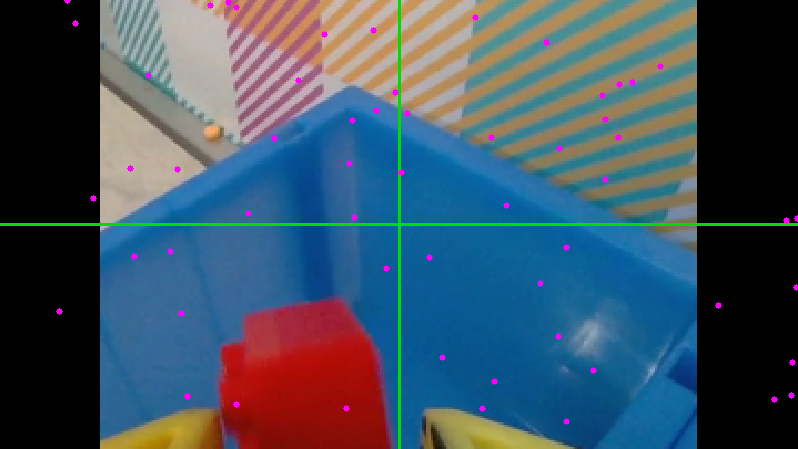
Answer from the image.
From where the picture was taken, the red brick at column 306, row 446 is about 0.081 m away.
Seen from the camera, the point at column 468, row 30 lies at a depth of 0.238 m.
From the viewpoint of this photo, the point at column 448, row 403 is 0.261 m away.
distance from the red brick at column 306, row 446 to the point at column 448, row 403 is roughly 0.188 m
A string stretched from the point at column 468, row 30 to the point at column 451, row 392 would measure 0.146 m.
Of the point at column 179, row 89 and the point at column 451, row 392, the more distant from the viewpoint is the point at column 179, row 89.
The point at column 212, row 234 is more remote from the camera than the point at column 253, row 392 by 0.127 m.
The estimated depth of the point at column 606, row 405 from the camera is 0.206 m.
